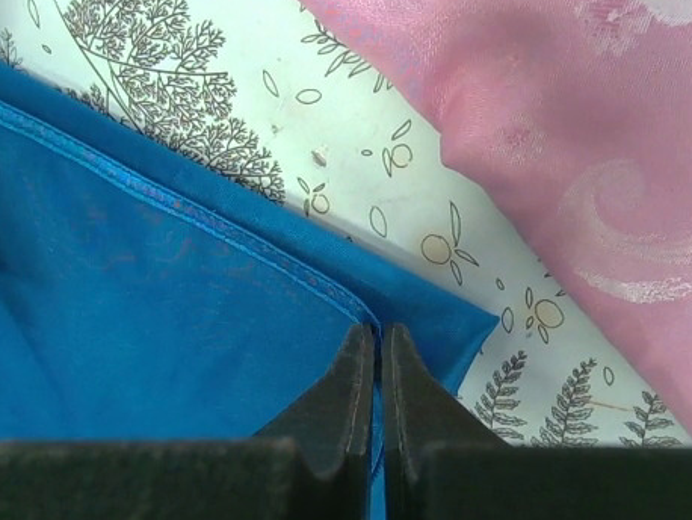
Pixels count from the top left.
Prompt: depth check: the spot at pixel (331, 449) vs the spot at pixel (455, 150), which is farther
Response: the spot at pixel (455, 150)

Prompt: depth from camera for the napkin seen at (129, 286)
Response: ~8.1 inches

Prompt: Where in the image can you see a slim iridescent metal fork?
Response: not visible

